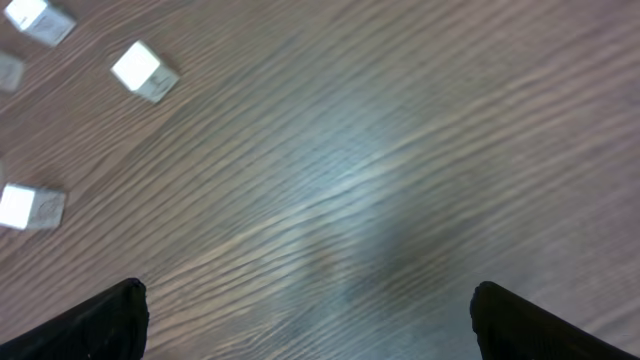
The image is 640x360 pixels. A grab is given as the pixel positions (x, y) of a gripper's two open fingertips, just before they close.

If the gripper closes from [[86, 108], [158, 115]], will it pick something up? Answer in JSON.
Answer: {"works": false, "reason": "slips"}

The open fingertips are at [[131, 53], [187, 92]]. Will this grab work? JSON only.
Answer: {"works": true}

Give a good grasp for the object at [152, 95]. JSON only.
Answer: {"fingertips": [[121, 106], [191, 49]]}

